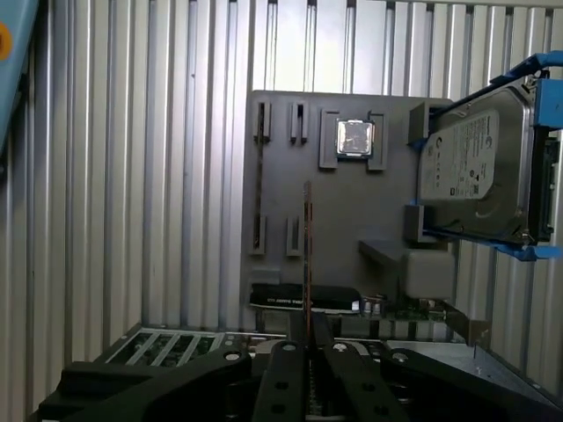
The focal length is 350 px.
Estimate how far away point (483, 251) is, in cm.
35.4
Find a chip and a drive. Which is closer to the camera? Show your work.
Chip: at (356, 140), depth ≈ 32.8 cm
Drive: at (475, 176), depth ≈ 24.4 cm
Compare the depths: 24.4 < 32.8
Closer to the camera: drive
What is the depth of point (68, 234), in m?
0.351
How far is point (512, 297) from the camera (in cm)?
35.6
